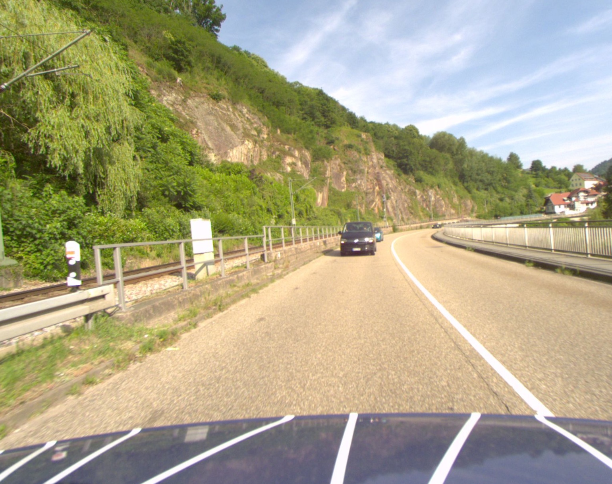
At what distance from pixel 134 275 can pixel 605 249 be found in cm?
1549

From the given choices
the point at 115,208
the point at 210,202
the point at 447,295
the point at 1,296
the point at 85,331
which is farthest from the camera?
the point at 210,202

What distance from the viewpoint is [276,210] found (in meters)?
47.4

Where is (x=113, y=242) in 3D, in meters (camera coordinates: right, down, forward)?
(-8.11, -0.02, 16.94)

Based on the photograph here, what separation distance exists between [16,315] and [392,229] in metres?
62.3

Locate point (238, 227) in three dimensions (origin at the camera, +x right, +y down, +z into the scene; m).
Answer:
(-5.17, -1.20, 30.13)

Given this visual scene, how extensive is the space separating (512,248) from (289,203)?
38.8 m

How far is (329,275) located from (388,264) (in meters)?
3.36

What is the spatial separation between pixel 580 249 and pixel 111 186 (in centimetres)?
2111

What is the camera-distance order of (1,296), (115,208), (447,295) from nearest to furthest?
1. (447,295)
2. (1,296)
3. (115,208)

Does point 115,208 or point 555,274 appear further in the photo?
point 115,208

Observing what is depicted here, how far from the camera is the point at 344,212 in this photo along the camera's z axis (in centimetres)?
7039

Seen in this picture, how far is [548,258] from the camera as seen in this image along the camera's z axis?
469 inches

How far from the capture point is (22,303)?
9.57 metres

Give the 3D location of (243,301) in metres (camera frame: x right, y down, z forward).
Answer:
(-1.35, 1.36, 8.58)

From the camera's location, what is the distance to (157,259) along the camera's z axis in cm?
1913

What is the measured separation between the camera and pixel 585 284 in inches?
319

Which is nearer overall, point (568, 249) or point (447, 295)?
point (447, 295)

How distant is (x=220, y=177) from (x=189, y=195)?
10.9 metres

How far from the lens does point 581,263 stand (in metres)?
10.2

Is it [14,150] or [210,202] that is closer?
[14,150]

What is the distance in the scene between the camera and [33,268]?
502 inches

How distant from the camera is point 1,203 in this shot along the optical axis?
40.9 ft
